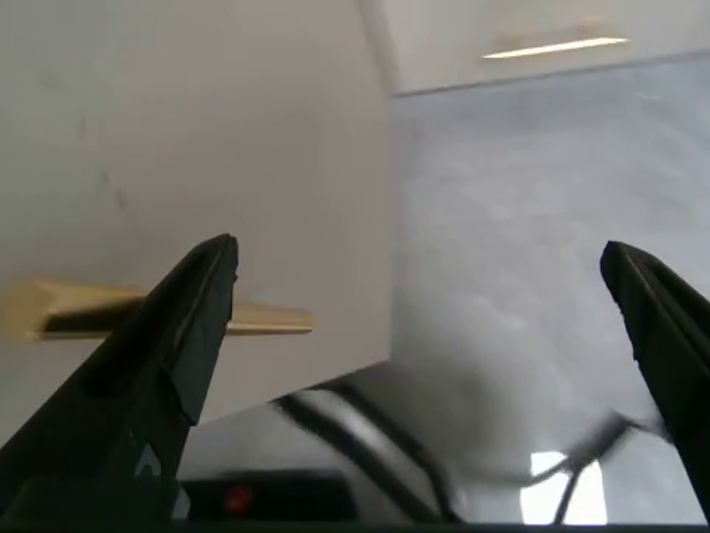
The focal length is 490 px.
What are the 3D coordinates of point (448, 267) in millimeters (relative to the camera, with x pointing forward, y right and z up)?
(789, 154, -1)

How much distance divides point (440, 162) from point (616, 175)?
282mm

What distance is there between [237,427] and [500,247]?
47.5cm

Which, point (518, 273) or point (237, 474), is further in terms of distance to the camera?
point (518, 273)

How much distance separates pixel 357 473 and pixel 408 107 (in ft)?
1.936

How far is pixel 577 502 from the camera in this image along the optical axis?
703mm

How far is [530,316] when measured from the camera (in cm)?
75.2

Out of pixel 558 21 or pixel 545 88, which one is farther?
pixel 545 88

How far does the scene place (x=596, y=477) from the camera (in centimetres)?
70.2

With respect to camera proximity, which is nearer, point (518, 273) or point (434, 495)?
point (434, 495)

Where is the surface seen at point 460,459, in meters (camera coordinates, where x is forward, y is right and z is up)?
(0.750, 0.166, -0.302)

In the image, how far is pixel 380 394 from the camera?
2.604 feet

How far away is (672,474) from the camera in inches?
26.47

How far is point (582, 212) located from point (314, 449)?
0.542 meters

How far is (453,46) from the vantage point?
61.2 centimetres

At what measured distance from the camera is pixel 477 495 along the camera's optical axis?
74.2 cm

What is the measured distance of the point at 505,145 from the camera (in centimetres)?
78.8

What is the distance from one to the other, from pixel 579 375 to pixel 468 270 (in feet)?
0.769

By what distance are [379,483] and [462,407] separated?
269 millimetres

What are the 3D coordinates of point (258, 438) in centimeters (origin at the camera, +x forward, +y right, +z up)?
(56.8, -11.1, -19.9)

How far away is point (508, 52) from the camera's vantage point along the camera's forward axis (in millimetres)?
624
